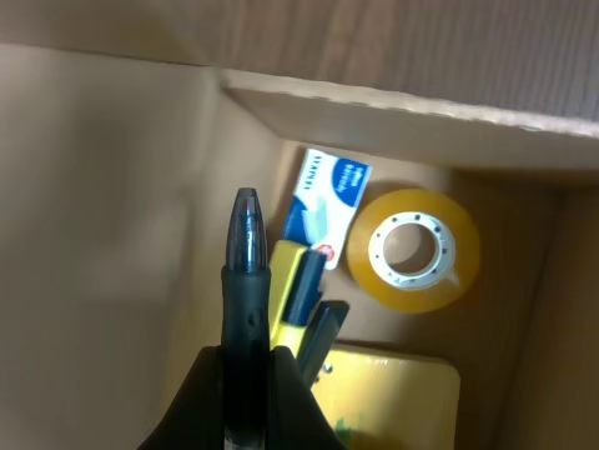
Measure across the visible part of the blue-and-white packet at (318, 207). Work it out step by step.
Actual size ≈ 2.9 cm
Opposite edges: (292, 200), (353, 218)
Apparent size = √((353 − 292)² + (218 − 200)²) = 64 px
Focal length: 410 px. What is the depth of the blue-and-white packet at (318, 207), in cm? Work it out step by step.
Depth = focal length × actual size ÷ apparent size = 410 × 2.9 ÷ 64 = 18.6 cm
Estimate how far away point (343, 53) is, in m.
0.203
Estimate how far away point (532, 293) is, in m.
0.180
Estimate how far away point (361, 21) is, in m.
0.200
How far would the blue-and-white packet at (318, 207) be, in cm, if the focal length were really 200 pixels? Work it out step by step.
Depth = focal length × actual size ÷ apparent size = 200 × 2.9 ÷ 64 = 9.1 cm
